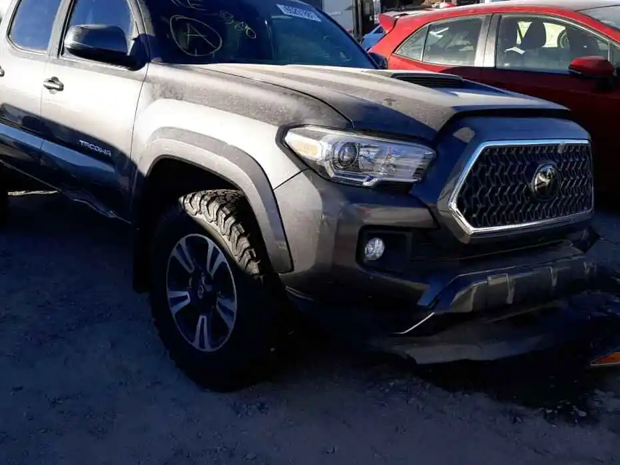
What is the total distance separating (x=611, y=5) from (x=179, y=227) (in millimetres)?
4765

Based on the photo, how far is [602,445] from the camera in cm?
268

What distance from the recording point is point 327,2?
23558 mm

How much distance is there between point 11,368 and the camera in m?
3.26

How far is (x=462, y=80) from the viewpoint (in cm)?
334

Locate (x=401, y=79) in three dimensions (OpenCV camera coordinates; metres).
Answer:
(0.43, -0.72, 3.13)

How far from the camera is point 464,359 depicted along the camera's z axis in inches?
101

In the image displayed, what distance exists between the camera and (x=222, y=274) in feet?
9.30

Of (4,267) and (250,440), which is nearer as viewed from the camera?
(250,440)

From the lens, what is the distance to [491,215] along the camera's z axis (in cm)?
259

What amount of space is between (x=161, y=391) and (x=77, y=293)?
1.43m

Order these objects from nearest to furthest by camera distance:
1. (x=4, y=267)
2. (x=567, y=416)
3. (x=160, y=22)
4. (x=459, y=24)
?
(x=567, y=416), (x=160, y=22), (x=4, y=267), (x=459, y=24)

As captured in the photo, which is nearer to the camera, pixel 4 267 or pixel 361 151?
pixel 361 151

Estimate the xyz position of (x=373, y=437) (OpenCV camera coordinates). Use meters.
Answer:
(0.25, 0.82, 2.75)

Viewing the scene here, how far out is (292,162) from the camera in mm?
2466

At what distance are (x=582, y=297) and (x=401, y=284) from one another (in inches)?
41.3

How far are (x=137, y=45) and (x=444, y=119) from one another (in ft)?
5.62

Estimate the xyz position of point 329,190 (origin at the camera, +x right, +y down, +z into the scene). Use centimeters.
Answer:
(7, -15, 240)

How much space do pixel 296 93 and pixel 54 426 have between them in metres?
1.72

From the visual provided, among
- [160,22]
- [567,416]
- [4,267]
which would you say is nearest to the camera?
[567,416]

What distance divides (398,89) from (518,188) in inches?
25.8

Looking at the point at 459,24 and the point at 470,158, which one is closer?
the point at 470,158

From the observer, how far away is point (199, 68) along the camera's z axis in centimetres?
315
